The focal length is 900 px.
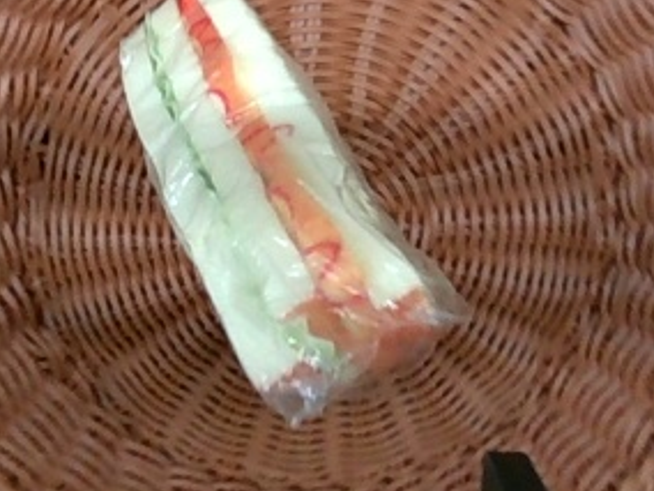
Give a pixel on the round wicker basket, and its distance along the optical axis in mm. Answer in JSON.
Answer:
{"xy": [586, 192], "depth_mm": 323}

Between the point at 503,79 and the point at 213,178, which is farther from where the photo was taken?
the point at 503,79

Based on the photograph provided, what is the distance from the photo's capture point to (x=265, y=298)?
21.5cm

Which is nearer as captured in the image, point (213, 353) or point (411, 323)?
point (411, 323)

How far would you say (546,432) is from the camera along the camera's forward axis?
1.099ft

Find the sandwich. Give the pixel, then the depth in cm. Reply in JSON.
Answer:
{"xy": [272, 201], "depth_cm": 22.9}

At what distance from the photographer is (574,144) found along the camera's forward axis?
31.8cm

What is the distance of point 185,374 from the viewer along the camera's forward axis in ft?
1.112

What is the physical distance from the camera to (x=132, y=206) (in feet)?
1.058

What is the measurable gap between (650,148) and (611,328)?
6.7 cm

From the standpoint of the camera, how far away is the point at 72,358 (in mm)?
344

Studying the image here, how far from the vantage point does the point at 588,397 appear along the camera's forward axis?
328mm

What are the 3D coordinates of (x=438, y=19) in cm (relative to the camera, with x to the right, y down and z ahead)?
(3.9, -7.9, 30.8)

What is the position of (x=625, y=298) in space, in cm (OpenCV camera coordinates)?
(10.6, 1.8, 32.4)

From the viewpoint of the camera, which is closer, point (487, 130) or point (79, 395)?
point (487, 130)

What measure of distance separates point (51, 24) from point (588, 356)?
0.225m

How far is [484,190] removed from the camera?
1.062ft

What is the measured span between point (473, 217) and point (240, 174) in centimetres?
11.8
